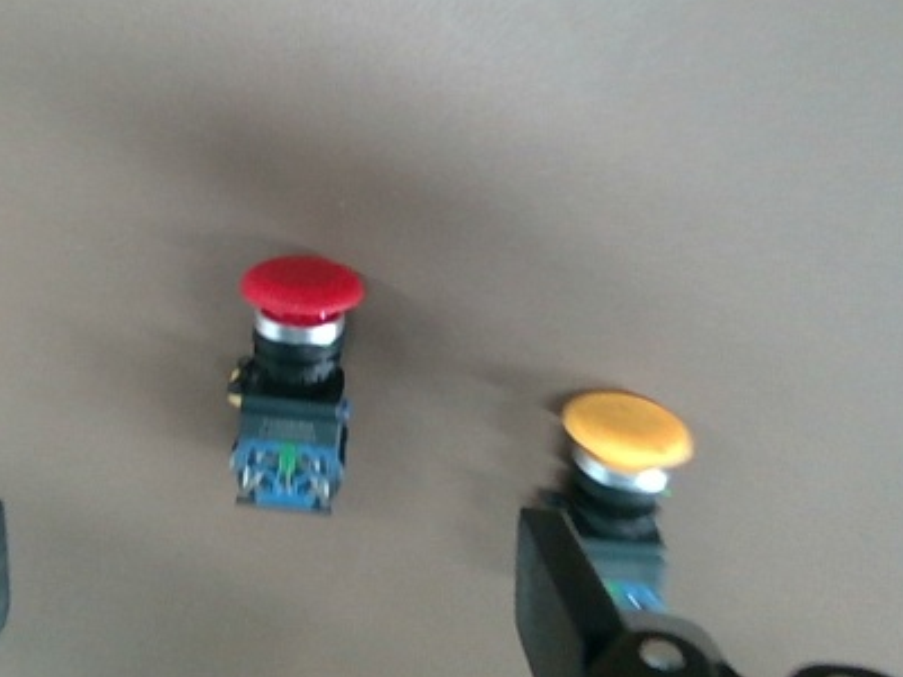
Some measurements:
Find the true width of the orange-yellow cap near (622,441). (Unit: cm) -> 4.1 cm
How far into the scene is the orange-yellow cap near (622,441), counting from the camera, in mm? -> 272 mm
